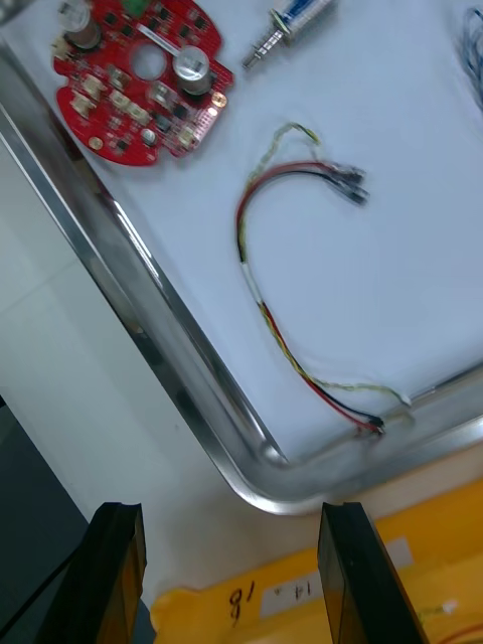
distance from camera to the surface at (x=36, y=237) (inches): 10
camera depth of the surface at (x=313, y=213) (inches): 8
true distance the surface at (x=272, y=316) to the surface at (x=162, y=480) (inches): 5
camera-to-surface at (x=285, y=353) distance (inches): 9
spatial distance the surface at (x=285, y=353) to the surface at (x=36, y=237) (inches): 7
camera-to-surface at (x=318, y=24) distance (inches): 8
